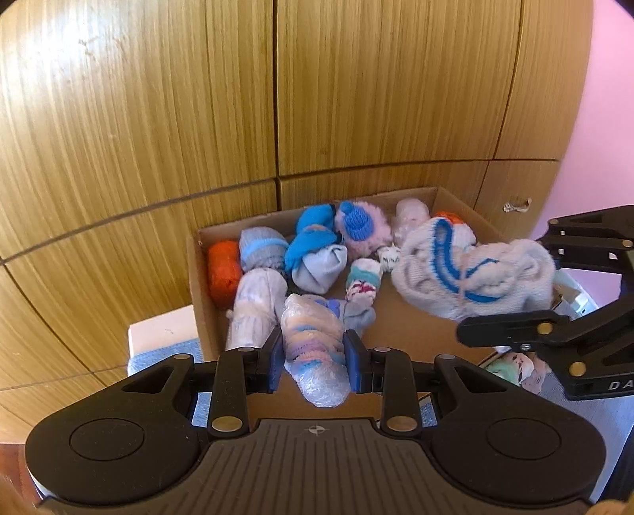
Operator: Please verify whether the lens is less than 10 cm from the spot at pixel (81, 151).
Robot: nope
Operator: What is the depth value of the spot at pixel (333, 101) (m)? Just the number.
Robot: 0.249
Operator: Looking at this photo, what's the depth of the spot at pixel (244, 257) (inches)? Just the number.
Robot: 10.7
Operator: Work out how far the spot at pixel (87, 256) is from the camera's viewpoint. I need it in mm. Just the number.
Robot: 248
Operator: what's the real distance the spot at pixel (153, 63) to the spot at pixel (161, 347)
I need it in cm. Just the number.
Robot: 24.4
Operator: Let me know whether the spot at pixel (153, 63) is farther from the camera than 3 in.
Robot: yep
